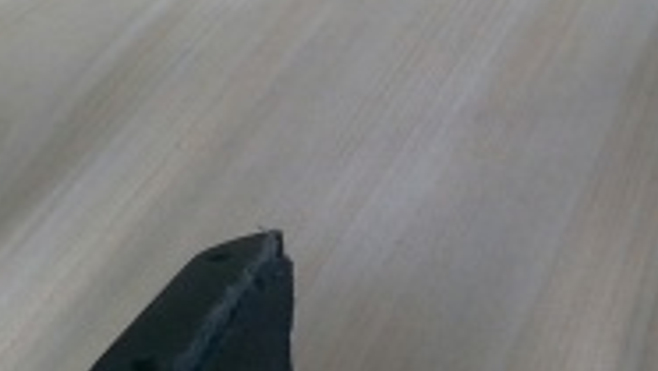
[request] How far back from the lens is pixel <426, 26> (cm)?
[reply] 20.0 centimeters
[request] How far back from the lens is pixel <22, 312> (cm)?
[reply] 16.4 centimeters
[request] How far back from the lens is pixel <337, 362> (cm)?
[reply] 14.6 centimeters
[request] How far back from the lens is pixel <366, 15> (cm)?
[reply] 20.5 centimeters
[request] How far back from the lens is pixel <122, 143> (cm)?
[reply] 18.9 centimeters
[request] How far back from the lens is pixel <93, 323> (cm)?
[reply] 16.0 centimeters
